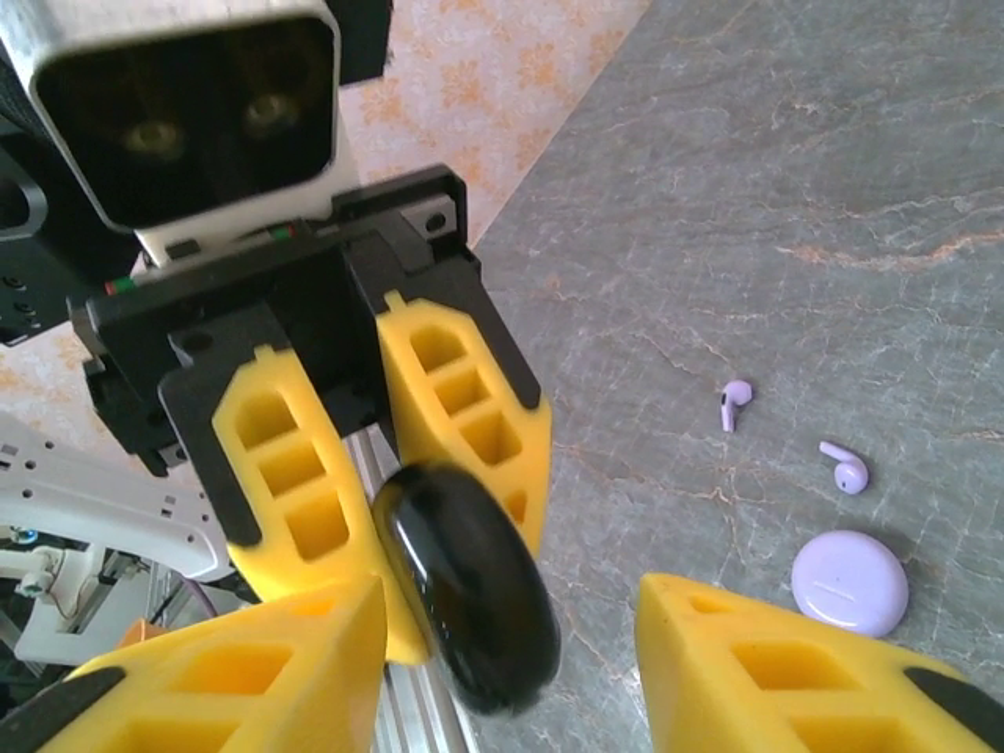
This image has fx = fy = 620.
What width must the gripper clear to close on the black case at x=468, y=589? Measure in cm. The black case at x=468, y=589: about 2.1 cm.
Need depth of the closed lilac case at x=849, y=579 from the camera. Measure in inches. About 11.0 in.
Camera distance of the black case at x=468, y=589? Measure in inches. I'd say 3.8 in.
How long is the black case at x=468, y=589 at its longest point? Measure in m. close to 0.045 m
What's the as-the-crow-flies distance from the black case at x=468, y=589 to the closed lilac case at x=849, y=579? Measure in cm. It's about 25.4 cm.
